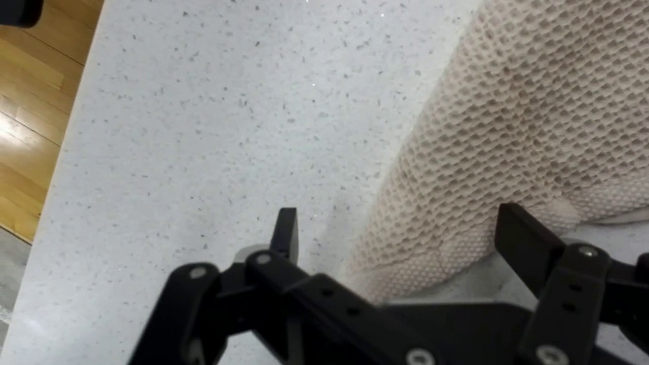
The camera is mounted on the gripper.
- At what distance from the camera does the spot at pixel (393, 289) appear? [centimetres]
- 17.7 cm
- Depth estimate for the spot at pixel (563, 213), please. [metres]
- 0.171 m
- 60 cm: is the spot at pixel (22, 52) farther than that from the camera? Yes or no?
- yes
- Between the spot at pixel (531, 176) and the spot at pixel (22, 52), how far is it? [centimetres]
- 158.3 cm
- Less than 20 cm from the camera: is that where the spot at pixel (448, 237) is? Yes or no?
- yes
